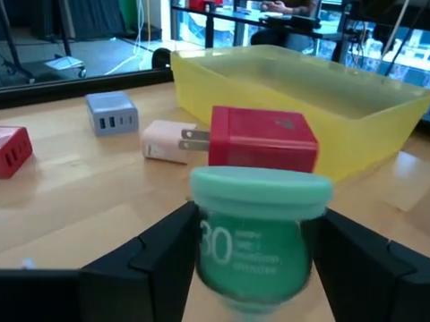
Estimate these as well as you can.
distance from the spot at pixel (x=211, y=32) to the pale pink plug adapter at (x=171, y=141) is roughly 277.4 cm
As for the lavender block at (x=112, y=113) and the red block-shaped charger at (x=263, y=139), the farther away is the lavender block.
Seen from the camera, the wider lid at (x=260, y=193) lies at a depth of 7.5 cm.
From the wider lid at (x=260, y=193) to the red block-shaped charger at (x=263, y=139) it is 7.6 cm.
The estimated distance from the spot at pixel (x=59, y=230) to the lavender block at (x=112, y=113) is 14.5 cm.
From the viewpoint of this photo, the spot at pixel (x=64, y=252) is 17.8 cm away.
